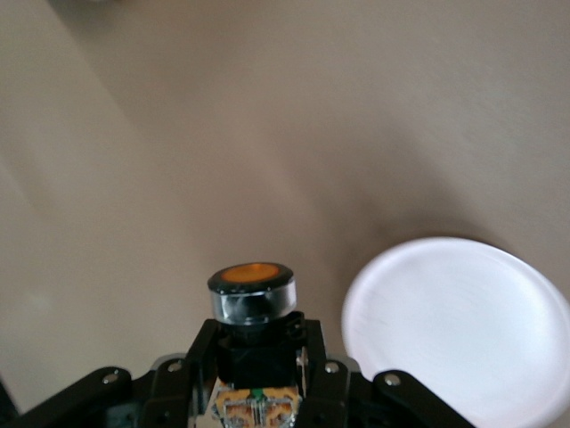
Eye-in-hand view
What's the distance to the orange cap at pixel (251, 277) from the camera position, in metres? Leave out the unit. 0.135
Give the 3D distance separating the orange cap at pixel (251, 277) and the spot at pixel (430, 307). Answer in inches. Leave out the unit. 9.5
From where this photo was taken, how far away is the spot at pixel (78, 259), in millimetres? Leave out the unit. 503
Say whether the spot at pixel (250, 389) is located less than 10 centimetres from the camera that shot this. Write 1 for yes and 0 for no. 0
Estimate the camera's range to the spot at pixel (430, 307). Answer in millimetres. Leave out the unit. 317
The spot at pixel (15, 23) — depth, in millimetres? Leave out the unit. 477
